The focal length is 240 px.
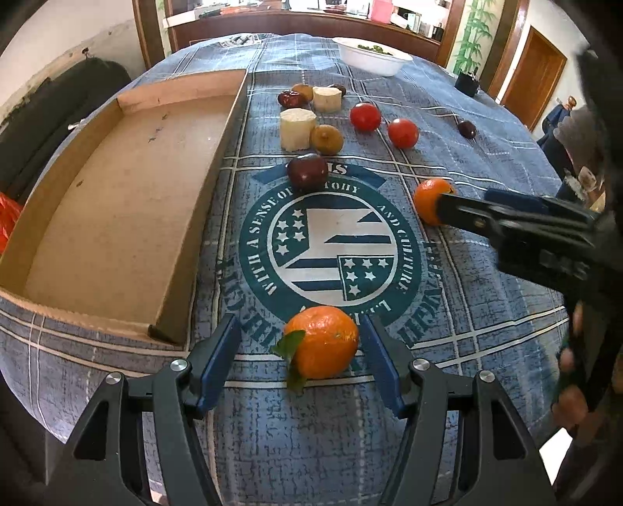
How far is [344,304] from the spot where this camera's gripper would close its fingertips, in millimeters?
26

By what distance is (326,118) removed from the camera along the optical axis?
227mm

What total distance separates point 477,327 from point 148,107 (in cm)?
43.4

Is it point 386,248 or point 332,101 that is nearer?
point 386,248

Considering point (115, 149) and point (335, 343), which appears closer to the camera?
point (335, 343)

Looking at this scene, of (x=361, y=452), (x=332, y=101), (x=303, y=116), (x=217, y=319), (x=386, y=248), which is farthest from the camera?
(x=332, y=101)

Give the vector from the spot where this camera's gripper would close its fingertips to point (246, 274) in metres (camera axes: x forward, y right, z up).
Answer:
(0.006, -0.031, 0.024)

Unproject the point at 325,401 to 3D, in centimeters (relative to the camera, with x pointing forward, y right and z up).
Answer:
(10.2, 1.3, -7.1)

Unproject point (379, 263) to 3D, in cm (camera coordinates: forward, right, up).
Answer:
(14.5, 5.0, -0.5)

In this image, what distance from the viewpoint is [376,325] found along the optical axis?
99 mm

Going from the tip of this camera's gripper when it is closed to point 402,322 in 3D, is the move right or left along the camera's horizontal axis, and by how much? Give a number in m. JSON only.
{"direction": "right", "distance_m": 0.060}

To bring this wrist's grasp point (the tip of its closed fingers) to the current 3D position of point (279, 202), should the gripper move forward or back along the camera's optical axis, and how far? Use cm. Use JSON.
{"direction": "forward", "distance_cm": 3.3}

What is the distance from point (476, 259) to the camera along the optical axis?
0.148 m

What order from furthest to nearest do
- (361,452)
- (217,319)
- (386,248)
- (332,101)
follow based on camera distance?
(332,101)
(386,248)
(217,319)
(361,452)

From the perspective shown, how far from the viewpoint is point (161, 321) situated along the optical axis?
8.4 cm

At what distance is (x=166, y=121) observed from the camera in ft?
0.711

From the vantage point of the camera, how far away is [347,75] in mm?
306

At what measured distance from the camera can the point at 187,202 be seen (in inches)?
6.17

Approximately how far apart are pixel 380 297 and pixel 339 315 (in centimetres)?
4.4

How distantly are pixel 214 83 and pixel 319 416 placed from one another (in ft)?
1.142

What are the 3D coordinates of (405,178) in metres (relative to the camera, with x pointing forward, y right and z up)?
(0.187, 0.092, 0.067)

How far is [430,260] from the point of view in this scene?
5.81 inches

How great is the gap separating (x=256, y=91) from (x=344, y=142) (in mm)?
158

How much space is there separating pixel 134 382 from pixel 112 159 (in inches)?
9.33

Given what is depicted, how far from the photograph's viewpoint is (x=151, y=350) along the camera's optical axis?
0.108 meters

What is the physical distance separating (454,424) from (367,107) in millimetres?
270

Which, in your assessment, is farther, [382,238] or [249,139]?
[249,139]
